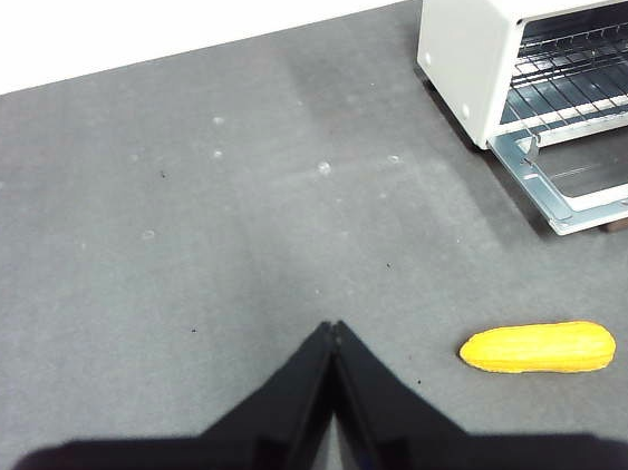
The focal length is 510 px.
<question>Please determine how far apart the dark grey table at <190, 246> and the surface at <213, 300> are. [mm]</question>
<answer>82 millimeters</answer>
<question>What's the depth of the oven at <547, 57> in this frame? [mm]</question>
<answer>728 millimeters</answer>
<question>What's the spatial distance between the oven at <547, 57> and the corn cob at <538, 348>? [mm]</question>
<answer>478 millimeters</answer>
<question>In this image, is the dark grey table at <190, 246> over 930 millimeters away from the camera?</question>
<answer>no</answer>
<question>What's the range from the camera to the corn cob at <538, 348>? [mm]</question>
<answer>445 millimeters</answer>
<question>Estimate the camera's range to the surface at <284, 453>. [mm]</question>
<answer>71 millimeters</answer>
